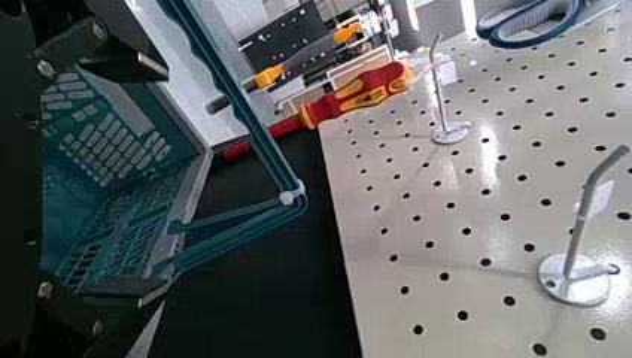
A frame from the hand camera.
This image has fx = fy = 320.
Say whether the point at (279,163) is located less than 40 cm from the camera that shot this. yes
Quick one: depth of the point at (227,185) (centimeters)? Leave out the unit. 47.6
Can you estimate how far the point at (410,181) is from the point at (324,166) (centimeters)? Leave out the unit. 13.4
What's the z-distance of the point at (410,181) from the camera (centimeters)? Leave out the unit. 29.6
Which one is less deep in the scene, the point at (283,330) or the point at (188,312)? point at (283,330)
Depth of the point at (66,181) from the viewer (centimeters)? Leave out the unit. 34.6
